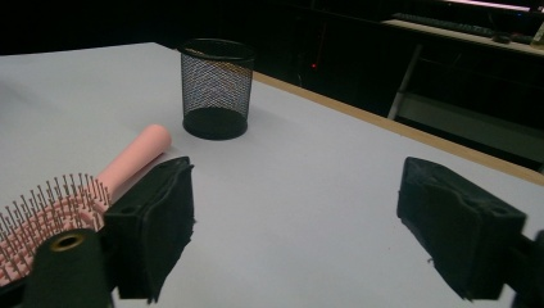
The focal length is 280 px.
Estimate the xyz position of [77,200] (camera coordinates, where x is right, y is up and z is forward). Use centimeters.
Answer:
(-13.9, -3.4, 19.9)

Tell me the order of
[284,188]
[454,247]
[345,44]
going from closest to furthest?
[454,247] < [284,188] < [345,44]

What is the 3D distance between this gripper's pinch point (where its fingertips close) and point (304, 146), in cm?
23.8

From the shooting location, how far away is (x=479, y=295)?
0.07 meters

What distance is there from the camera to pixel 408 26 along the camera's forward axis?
111.0 centimetres

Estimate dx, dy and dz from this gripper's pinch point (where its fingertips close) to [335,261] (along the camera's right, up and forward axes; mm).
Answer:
(39, -73, 95)

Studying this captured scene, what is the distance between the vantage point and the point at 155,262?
0.07 m

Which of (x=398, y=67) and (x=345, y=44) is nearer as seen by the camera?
(x=398, y=67)

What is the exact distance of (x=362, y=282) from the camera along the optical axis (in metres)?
0.20

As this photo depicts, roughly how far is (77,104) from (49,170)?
14.5 cm

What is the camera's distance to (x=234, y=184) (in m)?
0.27

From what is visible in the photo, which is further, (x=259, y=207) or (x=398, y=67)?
(x=398, y=67)

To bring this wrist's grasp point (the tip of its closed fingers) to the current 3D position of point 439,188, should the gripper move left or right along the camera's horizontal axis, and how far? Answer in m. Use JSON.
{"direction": "right", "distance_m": 0.035}

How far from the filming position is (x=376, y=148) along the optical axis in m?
0.37

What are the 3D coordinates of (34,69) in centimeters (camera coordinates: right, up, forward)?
(-37.3, 13.2, 43.5)

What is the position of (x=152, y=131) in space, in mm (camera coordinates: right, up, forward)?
(-118, 22, 274)

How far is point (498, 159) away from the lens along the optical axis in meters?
0.43

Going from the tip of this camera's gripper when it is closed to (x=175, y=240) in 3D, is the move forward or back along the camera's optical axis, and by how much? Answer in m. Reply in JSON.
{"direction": "back", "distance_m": 0.036}

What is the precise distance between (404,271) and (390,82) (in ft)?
5.09

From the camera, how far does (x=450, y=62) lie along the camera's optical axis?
1.43 metres

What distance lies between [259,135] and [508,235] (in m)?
0.31

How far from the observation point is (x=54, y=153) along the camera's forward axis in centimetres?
27.3

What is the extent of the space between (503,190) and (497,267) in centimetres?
33.5

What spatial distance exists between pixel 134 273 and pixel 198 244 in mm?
149

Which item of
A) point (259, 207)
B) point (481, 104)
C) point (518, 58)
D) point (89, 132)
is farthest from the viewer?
point (481, 104)

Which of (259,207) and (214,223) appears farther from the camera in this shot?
(259,207)

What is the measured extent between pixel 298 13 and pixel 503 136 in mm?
1176
